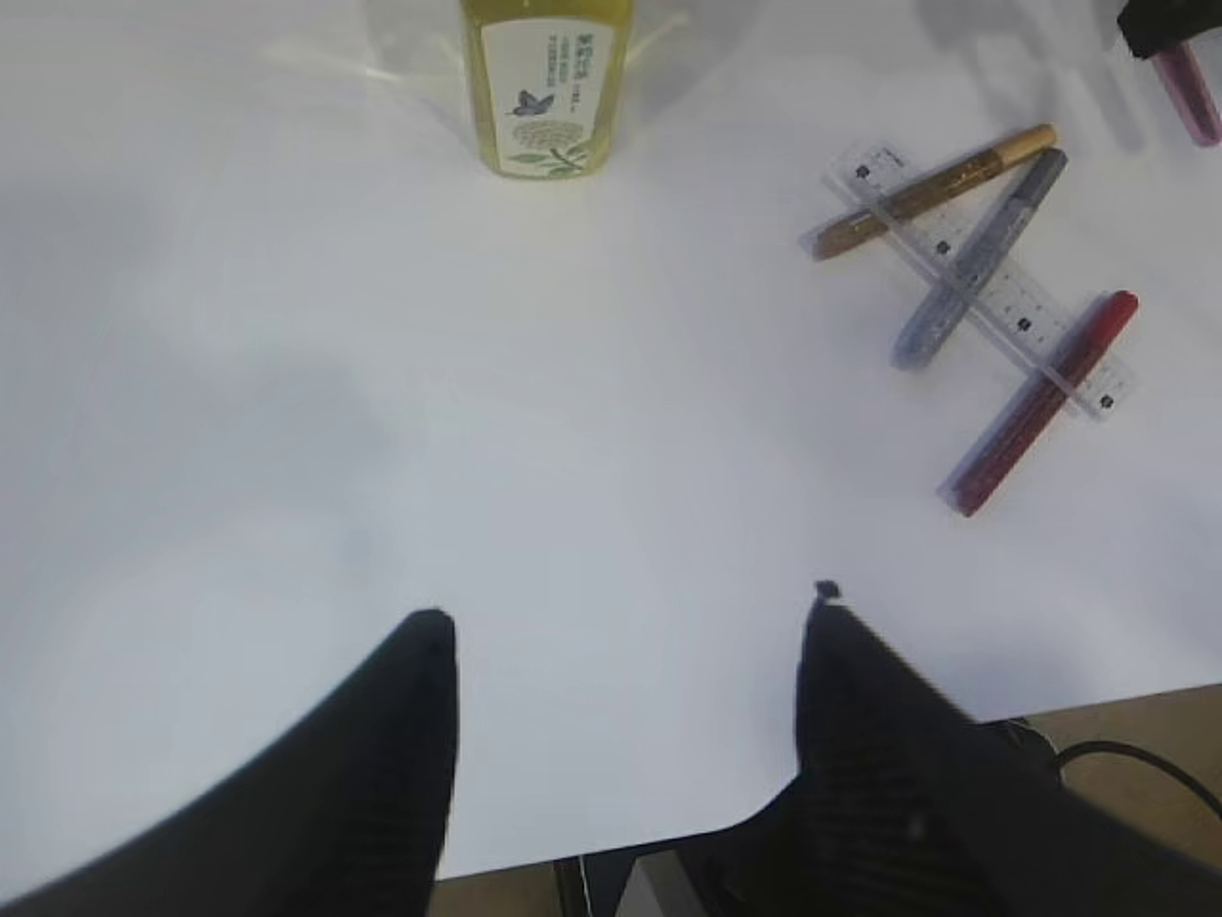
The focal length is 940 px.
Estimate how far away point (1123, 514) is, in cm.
43.2
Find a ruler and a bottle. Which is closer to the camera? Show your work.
Ruler: at (1016, 314), depth ≈ 44.2 cm
Bottle: at (545, 58), depth ≈ 32.6 cm
Comparison: 32.6 < 44.2
Closer: bottle
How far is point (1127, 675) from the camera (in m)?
0.42
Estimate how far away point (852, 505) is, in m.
0.42
